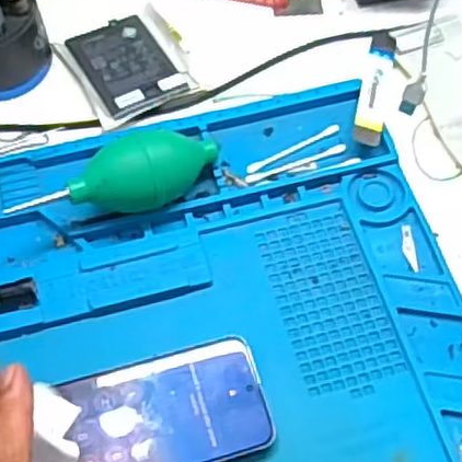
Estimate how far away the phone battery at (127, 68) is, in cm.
54.0
